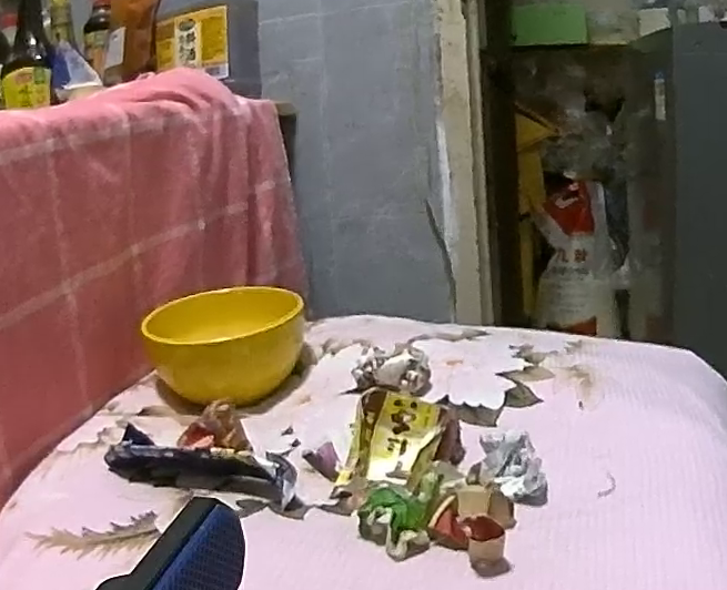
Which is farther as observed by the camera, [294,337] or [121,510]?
[294,337]

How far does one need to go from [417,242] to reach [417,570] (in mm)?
678

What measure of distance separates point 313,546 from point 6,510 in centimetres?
22.3

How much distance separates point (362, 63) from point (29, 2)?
494mm

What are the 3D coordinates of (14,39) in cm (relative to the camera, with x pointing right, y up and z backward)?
(-50.6, 34.6, -82.1)

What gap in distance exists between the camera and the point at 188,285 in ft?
2.191

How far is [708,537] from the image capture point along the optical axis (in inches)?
11.24

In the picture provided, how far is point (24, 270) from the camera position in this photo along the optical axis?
1.473 feet

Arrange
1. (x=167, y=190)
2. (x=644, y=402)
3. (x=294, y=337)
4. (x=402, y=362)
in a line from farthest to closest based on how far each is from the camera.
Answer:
1. (x=167, y=190)
2. (x=294, y=337)
3. (x=402, y=362)
4. (x=644, y=402)

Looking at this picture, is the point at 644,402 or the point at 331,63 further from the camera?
the point at 331,63

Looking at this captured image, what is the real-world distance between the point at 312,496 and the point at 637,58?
1336 millimetres

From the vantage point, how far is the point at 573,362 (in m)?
0.484

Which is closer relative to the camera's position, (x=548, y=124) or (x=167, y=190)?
(x=167, y=190)

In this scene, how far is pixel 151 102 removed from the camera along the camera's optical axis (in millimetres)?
607

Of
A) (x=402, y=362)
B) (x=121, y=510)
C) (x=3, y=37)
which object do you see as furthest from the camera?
(x=3, y=37)

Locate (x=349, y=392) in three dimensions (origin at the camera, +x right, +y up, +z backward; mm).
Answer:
(-12, -73, -517)

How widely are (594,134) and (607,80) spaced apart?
161mm

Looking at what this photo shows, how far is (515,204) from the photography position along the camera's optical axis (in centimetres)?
171.9

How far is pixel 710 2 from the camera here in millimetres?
1804

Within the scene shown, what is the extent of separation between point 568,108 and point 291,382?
147.0 centimetres

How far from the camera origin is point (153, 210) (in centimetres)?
60.9

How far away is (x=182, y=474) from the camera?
0.425m

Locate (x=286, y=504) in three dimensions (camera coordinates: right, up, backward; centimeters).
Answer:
(-4.7, -11.8, -37.9)
